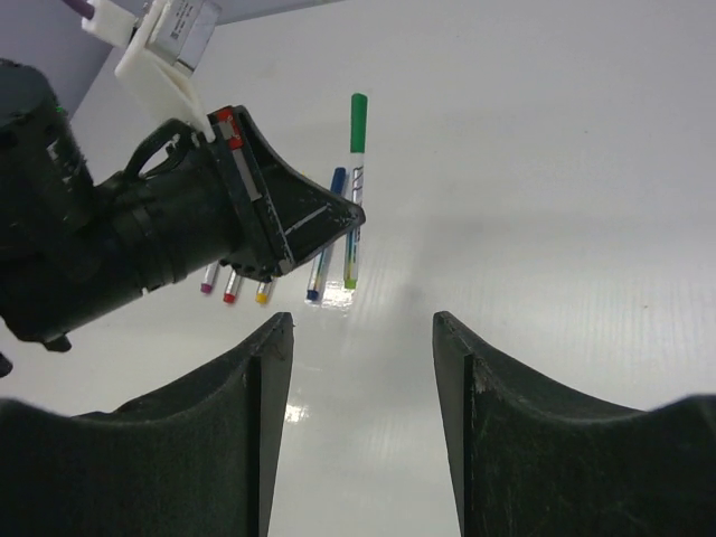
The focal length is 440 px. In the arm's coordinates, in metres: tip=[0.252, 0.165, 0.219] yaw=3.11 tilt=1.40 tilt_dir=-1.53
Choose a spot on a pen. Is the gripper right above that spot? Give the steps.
Pen: pixel (319, 269)
Going straight down, the gripper lands at: (465, 421)
Gap right in the picture ≈ -0.120 m
Gap up in the picture ≈ 0.144 m
Picture right, in the arm's axes = (cos(yaw), sin(yaw)) = (cos(3.11), sin(3.11)) = (-1.000, 0.032)
Picture up, in the arm's axes = (-sin(yaw), cos(yaw)) = (-0.032, -1.000)
Move = gap right * picture right + gap up * picture up = -0.120 * (-1.000, 0.032) + 0.144 * (-0.032, -1.000) = (0.115, -0.148) m
New position = tip + move = (0.252, 0.165) + (0.115, -0.148) = (0.367, 0.017) m
Length of the move = sqrt(0.115^2 + (-0.148)^2) = 0.187 m
Lined up (within 0.02 m)? 0.187 >= 0.02, so no
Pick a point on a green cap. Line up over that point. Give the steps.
Green cap: pixel (359, 101)
Going straight down, the gripper lands at: (465, 421)
Gap right in the picture ≈ -0.032 m
Gap up in the picture ≈ 0.205 m
Picture right, in the arm's axes = (cos(yaw), sin(yaw)) = (cos(3.11), sin(3.11)) = (-1.000, 0.032)
Picture up, in the arm's axes = (-sin(yaw), cos(yaw)) = (-0.032, -1.000)
Move = gap right * picture right + gap up * picture up = -0.032 * (-1.000, 0.032) + 0.205 * (-0.032, -1.000) = (0.025, -0.206) m
New position = tip + move = (0.252, 0.165) + (0.025, -0.206) = (0.277, -0.041) m
Length of the move = sqrt(0.025^2 + (-0.206)^2) = 0.208 m
Already lined up (within 0.02 m)? 0.208 >= 0.02, so no
